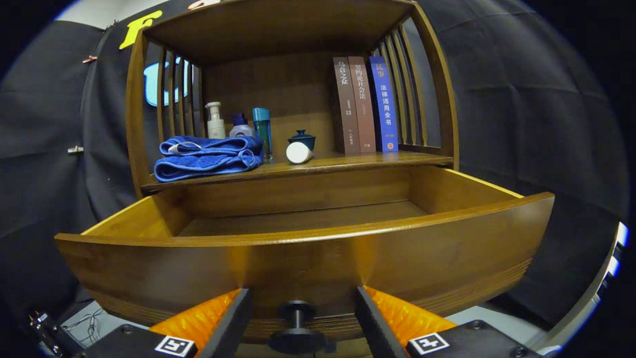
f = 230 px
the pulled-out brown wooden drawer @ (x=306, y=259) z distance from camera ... 125 mm
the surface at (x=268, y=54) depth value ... 577 mm
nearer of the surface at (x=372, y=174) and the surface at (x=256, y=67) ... the surface at (x=372, y=174)
